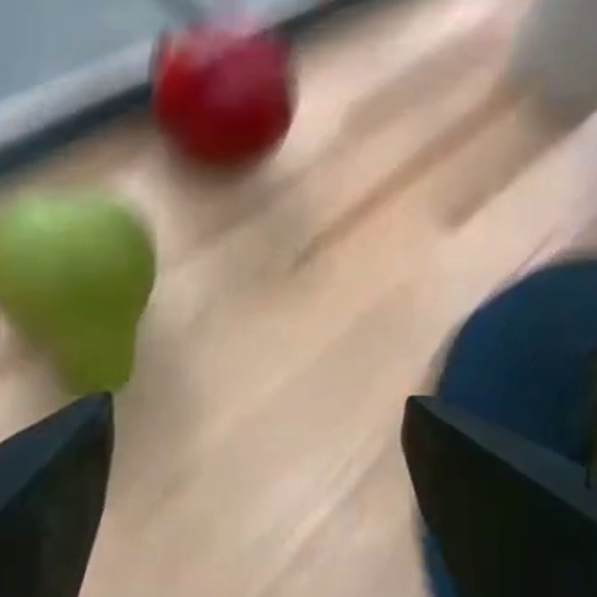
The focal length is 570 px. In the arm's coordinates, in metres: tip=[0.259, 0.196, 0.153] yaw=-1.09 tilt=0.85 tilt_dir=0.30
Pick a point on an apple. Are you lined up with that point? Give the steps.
Apple: pixel (223, 98)
Spot straight below the gripper: (164, 537)
Gap right in the picture ~ 0.016 m
Gap up in the picture ~ 0.218 m
Picture right, in the arm's axes = (cos(yaw), sin(yaw)) = (cos(-1.09), sin(-1.09)) = (0.462, -0.887)
Picture up, in the arm's axes = (-sin(yaw), cos(yaw)) = (0.887, 0.462)
Move = gap right * picture right + gap up * picture up = 0.016 * (0.462, -0.887) + 0.218 * (0.887, 0.462) = (0.201, 0.087) m
Target = tip + move = (0.259, 0.196) + (0.201, 0.087) = (0.460, 0.283) m
Length of the move = sqrt(0.201**2 + 0.087**2) = 0.219 m
Lined up (within 0.02 m)? 0.219 >= 0.02, so no
